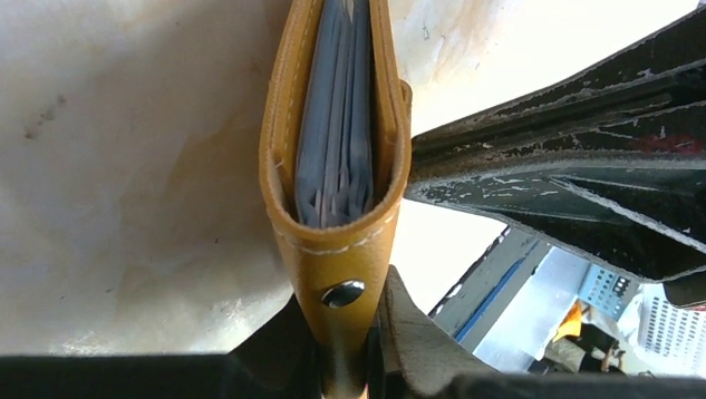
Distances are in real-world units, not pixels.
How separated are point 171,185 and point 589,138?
3.56 inches

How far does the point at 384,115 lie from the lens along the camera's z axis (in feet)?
0.24

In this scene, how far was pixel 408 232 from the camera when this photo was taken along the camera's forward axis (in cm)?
21.3

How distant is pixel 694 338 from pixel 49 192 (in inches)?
36.11

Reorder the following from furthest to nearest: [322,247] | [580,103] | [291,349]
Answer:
[580,103] > [291,349] > [322,247]

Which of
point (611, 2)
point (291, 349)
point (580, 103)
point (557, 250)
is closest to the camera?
point (291, 349)

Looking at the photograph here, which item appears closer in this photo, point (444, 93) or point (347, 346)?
point (347, 346)

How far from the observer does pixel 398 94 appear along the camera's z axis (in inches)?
2.99

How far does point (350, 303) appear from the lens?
76 millimetres

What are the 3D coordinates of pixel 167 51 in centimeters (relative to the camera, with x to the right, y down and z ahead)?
(-3.5, -2.8, 9.1)

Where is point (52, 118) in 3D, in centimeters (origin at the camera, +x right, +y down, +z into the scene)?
(-5.0, -1.4, 8.0)

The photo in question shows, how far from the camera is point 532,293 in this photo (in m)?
0.53

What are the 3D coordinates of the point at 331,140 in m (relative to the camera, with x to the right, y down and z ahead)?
(-0.003, -0.009, 0.079)

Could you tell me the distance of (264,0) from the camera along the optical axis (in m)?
0.10

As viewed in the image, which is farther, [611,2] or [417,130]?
[611,2]

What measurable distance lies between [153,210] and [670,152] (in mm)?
106

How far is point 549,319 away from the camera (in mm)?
736

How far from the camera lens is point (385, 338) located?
0.09 metres

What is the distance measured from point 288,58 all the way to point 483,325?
35.1 cm

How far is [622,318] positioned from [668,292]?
83.0 centimetres

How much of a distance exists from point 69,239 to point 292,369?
0.05 metres

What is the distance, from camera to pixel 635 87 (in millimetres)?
101
